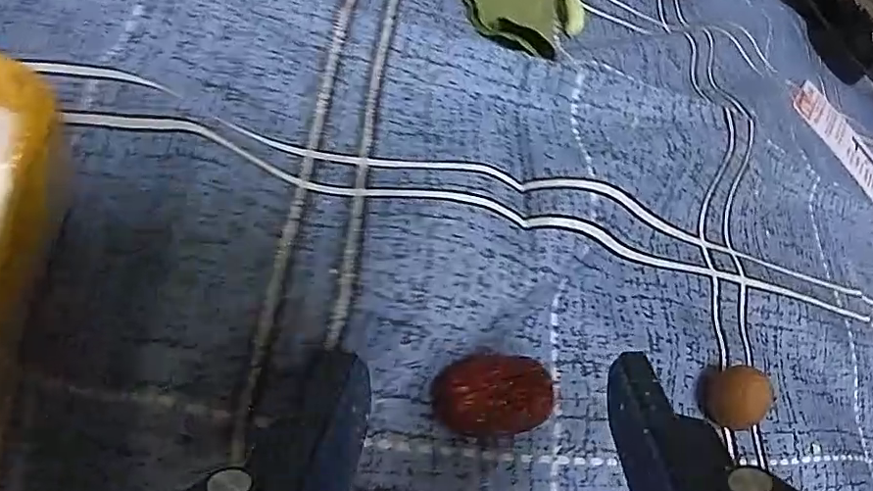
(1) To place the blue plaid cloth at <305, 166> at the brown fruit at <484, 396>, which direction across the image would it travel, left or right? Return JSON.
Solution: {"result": "right"}
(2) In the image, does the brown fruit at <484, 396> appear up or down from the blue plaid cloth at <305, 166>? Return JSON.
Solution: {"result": "down"}
